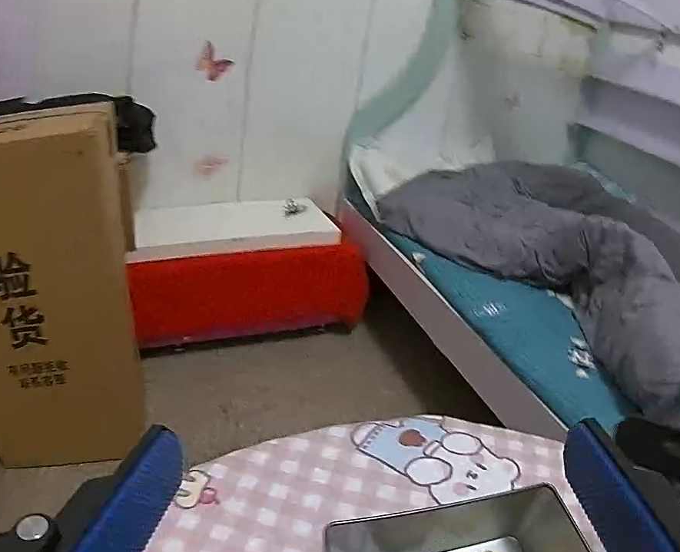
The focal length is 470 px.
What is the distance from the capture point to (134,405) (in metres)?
1.057

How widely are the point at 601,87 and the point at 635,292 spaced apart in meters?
1.451

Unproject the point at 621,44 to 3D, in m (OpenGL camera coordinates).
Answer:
(1.268, 1.084, -1.713)

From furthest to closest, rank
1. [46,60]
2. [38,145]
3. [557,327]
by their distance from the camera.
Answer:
[46,60] > [557,327] > [38,145]

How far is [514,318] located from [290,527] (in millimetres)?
916

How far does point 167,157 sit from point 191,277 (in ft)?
1.495

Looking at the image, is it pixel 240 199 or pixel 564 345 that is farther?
pixel 240 199

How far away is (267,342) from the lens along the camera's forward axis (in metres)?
1.588

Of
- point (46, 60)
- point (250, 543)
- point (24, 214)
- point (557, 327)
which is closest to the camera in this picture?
point (250, 543)

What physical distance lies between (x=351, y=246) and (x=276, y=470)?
3.980ft

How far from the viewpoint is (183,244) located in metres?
1.334

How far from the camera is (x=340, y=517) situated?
0.967 ft

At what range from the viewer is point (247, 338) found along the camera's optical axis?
5.254 feet

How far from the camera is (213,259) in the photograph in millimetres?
1340

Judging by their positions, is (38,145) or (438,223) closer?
(38,145)

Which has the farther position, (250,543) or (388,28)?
(388,28)

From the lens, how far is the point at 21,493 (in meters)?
0.914

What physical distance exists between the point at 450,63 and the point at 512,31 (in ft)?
1.085

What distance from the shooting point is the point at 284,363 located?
1.512 metres

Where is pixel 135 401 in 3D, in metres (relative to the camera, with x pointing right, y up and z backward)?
(-0.502, -0.298, -1.054)

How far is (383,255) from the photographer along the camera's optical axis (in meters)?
1.485

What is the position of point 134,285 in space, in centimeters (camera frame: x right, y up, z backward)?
(-58.4, -2.2, -125.9)

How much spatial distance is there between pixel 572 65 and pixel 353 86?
108.0 cm
